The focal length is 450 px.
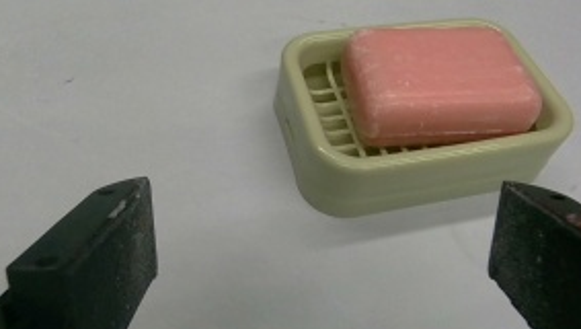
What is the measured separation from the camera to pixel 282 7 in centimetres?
28.1

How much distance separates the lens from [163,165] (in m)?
0.204

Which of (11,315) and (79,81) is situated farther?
(79,81)

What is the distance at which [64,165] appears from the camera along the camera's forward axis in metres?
0.199

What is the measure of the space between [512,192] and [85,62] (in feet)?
0.727

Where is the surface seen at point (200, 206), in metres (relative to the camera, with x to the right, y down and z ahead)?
(-0.040, 0.019, 0.194)

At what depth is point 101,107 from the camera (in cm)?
22.0

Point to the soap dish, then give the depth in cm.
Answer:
(423, 163), 17.8 cm

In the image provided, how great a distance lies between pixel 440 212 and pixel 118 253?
0.522 ft

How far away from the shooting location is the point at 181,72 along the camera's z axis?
0.787 ft

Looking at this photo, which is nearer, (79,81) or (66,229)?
(66,229)

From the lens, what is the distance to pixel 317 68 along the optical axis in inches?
8.84

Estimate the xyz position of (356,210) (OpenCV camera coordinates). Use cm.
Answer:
(2.8, 2.0, 19.4)

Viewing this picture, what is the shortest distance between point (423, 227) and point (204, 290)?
0.099 metres

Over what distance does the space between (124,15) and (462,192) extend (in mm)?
211

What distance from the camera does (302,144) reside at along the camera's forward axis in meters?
0.189

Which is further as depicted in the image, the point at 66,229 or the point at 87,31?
the point at 87,31

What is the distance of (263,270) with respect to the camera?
0.588ft
